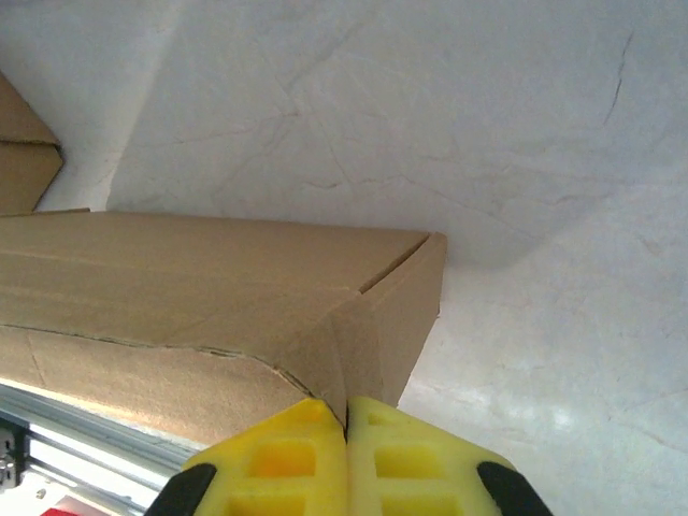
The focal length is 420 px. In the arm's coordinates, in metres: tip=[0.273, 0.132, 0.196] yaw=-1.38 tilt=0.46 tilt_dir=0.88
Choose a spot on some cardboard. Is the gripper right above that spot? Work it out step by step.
Cardboard: at (29, 156)
Spot straight below the gripper: (425, 292)
Offset right in the picture ≈ -0.308 m
Offset up in the picture ≈ 0.093 m
Picture right, in the arm's axes = (cos(yaw), sin(yaw)) = (cos(-1.38), sin(-1.38)) = (0.190, -0.982)
Picture up, in the arm's axes = (-sin(yaw), cos(yaw)) = (0.982, 0.190)
Move = offset right × picture right + offset up × picture up = -0.308 × (0.190, -0.982) + 0.093 × (0.982, 0.190) = (0.033, 0.320) m
Goal = tip + move = (0.273, 0.132) + (0.033, 0.320) = (0.306, 0.452) m
Distance to move = √(0.033² + 0.320²) = 0.322 m
Lined up (within 0.02 m)? 0.322 ≥ 0.02, so no
